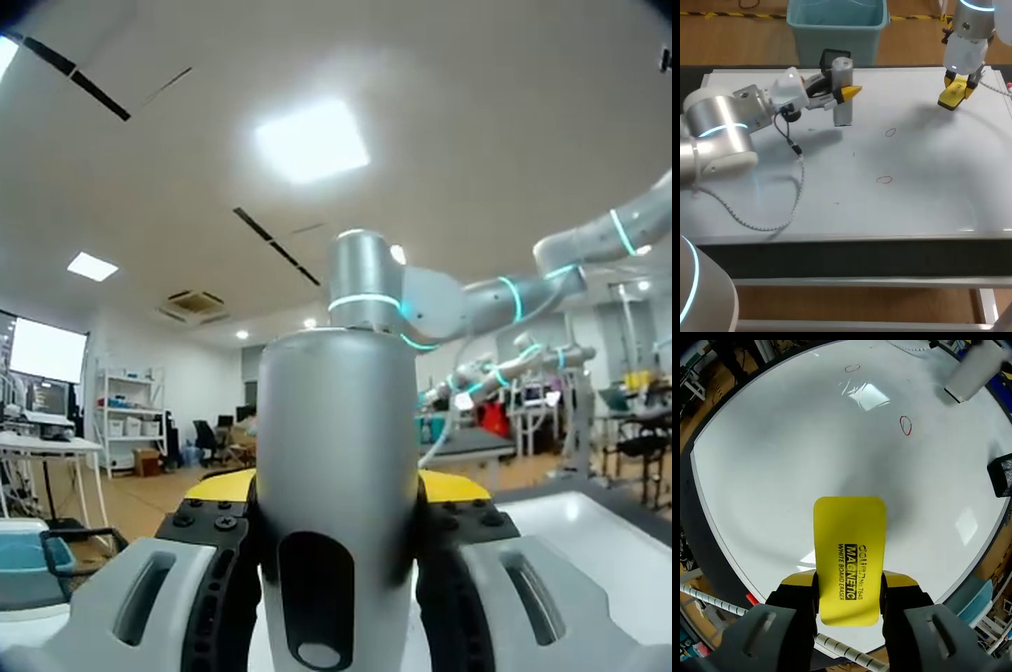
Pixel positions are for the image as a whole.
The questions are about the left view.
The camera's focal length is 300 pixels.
Measured from the camera, pixel [398, 201] is 2.31 meters away.
Of pixel [363, 141] and pixel [230, 224], nearest the camera position is pixel [363, 141].
From the viewpoint, pixel [147, 384] is farther than pixel [437, 261] by approximately 1.06 meters.
